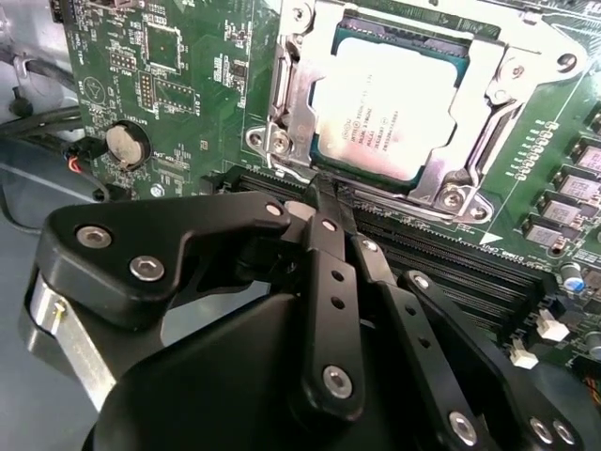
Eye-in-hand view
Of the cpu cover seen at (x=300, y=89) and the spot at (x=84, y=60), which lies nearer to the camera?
the cpu cover seen at (x=300, y=89)

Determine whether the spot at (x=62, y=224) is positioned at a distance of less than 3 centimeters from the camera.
no

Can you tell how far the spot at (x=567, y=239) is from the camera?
approximately 13.6 centimeters

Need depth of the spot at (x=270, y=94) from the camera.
approximately 13.9 centimeters

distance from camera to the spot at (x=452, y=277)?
approximately 16.0 centimeters

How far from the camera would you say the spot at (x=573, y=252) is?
approximately 13.8 centimeters

